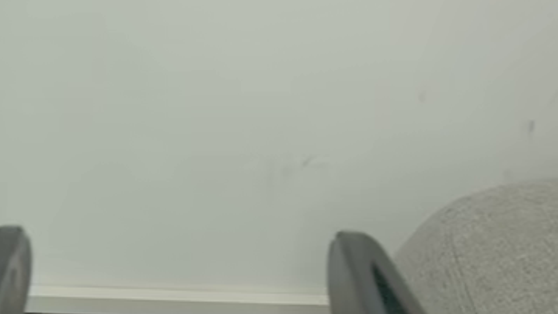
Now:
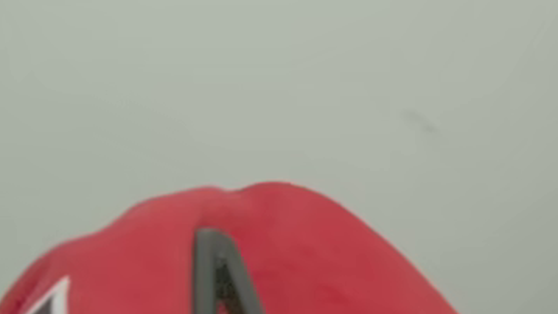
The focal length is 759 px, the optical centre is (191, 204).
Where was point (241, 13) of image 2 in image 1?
out of view
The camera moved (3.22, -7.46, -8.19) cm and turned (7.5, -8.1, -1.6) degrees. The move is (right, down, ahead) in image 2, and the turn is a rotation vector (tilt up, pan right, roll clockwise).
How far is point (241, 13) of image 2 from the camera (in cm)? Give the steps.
In image 1: out of view, so can't triangulate
Estimated depth ≈ 60.9 cm
